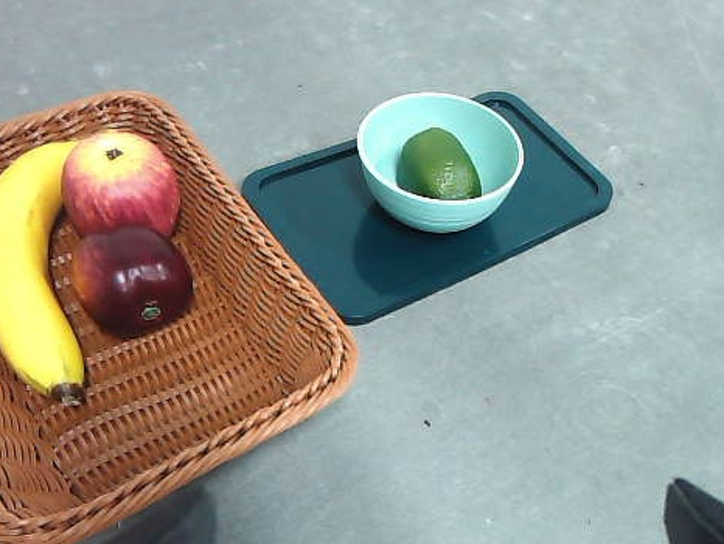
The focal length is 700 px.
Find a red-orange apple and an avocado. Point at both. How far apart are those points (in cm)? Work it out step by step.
Red-orange apple: pixel (118, 182), depth ≈ 42.2 cm
Avocado: pixel (440, 163), depth ≈ 50.0 cm
Offset across the image ≈ 19.3 cm
Depth offset = 50.0 - 42.2 = 7.8 cm
Distance = √(offset across the image² + depth offset²) = √(19.3² + 7.8²) = 20.8 cm
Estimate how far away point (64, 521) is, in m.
0.318
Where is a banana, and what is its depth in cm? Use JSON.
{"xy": [13, 263], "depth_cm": 40.7}
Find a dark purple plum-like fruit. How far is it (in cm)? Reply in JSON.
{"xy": [131, 278], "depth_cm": 40.0}
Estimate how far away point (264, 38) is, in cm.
64.3
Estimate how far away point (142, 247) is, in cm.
40.6
